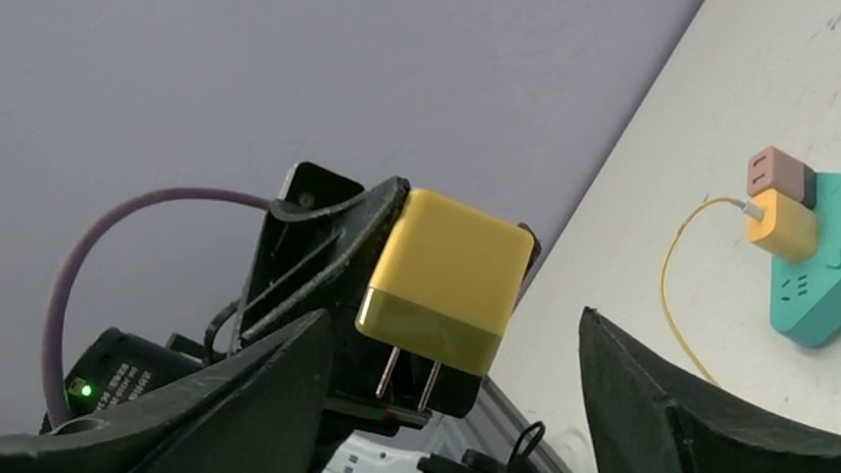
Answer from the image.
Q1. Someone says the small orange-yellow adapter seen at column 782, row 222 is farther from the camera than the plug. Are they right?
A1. yes

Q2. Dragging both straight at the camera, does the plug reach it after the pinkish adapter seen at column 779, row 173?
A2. no

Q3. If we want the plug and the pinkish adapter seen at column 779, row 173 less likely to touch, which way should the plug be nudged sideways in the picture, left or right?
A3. left

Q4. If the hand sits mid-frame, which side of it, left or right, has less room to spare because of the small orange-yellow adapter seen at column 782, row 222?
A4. right

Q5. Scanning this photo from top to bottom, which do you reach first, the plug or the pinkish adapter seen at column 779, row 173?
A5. the pinkish adapter

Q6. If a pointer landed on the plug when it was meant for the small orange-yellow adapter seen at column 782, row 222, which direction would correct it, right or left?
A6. right

